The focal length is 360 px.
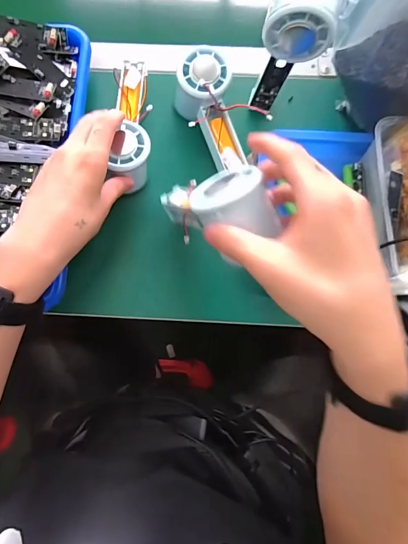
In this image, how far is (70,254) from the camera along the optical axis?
284mm

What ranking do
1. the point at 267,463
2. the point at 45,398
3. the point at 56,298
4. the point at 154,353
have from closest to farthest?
1. the point at 56,298
2. the point at 267,463
3. the point at 45,398
4. the point at 154,353

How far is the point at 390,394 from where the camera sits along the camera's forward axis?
0.24 metres

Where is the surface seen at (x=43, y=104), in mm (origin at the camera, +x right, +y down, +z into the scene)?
(-171, -178, 343)

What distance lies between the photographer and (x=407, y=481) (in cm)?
28.6

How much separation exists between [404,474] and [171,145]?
0.37 metres

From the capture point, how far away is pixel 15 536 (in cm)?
29.2

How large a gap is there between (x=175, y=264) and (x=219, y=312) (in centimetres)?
7.1

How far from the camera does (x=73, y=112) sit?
365 mm

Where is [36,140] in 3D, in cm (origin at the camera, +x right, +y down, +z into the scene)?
(-18.2, -14.3, 35.0)

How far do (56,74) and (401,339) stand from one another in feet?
1.29

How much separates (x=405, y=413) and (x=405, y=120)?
27.1 centimetres

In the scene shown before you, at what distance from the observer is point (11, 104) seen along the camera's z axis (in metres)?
0.34

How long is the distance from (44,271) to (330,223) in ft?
0.68

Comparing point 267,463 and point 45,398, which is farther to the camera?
point 45,398

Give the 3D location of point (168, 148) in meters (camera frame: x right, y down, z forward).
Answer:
(-0.047, -0.153, 0.423)

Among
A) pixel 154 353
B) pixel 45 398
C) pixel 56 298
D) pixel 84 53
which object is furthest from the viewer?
pixel 154 353

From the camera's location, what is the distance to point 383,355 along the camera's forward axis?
9.14 inches

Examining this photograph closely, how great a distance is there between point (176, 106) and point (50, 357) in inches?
15.49

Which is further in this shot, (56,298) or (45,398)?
(45,398)

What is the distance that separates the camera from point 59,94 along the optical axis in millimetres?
362

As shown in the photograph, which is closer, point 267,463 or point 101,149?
point 101,149

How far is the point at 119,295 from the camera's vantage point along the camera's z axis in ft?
1.23
